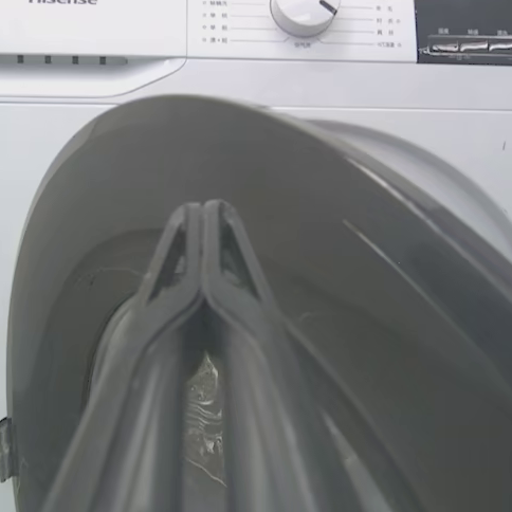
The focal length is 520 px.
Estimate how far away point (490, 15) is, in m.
0.448
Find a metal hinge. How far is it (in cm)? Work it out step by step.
Location: (3, 436)
Edges: (2, 420), (7, 479)
Apparent size = sqrt((7 - 2)^2 + (479 - 420)^2) = 59 px
Physical size ≈ 4.8 cm
Depth = focal length * physical size / apparent size = 520 * 4.8 / 59 = 42.3 cm
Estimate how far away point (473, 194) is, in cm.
45.8
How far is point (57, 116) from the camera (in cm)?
42.2
